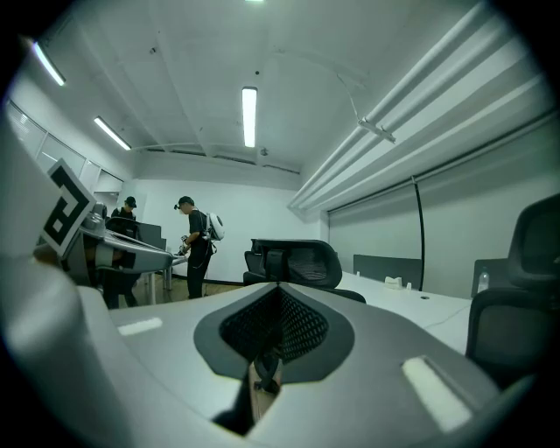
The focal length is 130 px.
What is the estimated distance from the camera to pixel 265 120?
2.081 metres

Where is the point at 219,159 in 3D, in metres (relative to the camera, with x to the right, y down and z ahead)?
(-1.618, -1.596, 3.114)

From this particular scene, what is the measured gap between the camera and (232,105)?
1.758m

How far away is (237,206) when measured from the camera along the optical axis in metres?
2.987

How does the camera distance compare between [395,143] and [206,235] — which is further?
[206,235]

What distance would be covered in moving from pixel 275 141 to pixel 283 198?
1347 millimetres

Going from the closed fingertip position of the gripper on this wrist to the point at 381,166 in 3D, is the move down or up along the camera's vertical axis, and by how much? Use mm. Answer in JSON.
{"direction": "up", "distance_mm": 638}

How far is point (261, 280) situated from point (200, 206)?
2.967 m

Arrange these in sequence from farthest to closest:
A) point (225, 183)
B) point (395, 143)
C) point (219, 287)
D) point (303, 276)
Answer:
point (225, 183)
point (219, 287)
point (395, 143)
point (303, 276)

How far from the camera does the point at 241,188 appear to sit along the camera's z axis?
3.097 meters

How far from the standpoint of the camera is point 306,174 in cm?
307.6

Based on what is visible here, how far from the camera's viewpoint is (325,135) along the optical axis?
7.398 feet

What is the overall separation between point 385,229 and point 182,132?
13.919ft

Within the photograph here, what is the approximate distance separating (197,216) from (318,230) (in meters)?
2.074

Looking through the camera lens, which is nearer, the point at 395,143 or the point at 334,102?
the point at 395,143

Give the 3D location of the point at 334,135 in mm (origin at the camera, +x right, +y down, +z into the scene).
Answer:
(921, -1462, 1948)

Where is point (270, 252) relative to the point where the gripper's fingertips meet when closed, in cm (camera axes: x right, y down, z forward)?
(-2.5, 4.8, 30.4)

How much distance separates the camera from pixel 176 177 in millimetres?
2757

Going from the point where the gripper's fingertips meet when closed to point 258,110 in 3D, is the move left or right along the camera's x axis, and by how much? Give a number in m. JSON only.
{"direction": "left", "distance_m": 0.376}

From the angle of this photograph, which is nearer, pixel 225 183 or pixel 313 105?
pixel 313 105

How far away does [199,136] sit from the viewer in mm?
2327

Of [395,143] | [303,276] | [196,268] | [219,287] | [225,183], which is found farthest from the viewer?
[225,183]

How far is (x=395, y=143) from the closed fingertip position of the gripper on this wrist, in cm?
148.0

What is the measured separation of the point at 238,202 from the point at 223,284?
1925 millimetres

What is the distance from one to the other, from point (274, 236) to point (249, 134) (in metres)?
2.124

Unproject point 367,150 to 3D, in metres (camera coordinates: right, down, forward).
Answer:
(0.817, -0.654, 1.029)

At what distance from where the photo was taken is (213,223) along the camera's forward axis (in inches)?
68.46
